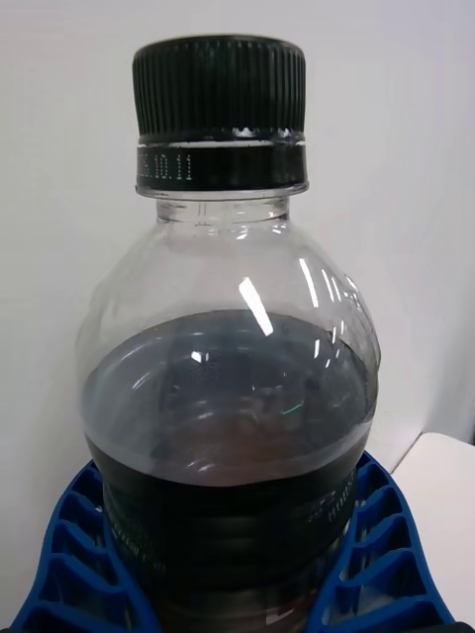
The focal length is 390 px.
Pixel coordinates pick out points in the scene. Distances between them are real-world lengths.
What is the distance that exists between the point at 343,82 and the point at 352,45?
22 mm

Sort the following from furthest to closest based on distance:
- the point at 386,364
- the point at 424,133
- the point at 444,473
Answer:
the point at 444,473
the point at 386,364
the point at 424,133

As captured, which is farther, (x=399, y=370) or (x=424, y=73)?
(x=399, y=370)

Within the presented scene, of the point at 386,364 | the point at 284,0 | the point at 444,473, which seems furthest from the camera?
the point at 444,473

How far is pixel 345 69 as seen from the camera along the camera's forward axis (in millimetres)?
239

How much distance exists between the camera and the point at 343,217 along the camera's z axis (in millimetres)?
284

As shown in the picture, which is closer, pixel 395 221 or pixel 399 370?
pixel 395 221

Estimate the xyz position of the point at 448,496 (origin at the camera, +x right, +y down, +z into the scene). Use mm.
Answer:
(312, 260, 565)

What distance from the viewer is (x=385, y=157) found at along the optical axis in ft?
0.99

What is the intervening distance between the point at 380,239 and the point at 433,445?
1.559ft

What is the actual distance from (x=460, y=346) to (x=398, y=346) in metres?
0.25

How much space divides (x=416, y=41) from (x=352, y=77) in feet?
0.29

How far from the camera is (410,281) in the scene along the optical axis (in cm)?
40.9

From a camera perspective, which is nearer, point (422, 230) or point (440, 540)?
point (422, 230)

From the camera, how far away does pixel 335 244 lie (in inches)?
11.30

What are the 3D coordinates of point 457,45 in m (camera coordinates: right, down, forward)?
(0.190, -0.235, 0.331)

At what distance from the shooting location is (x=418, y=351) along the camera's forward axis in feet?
1.60

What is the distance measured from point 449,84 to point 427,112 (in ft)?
0.14

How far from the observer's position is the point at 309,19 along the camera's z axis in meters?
0.21

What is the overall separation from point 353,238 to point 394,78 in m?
0.12

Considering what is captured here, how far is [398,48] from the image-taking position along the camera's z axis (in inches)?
10.76

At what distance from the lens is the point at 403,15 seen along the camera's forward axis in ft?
0.87

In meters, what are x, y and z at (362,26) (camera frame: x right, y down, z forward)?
(0.079, -0.182, 0.239)
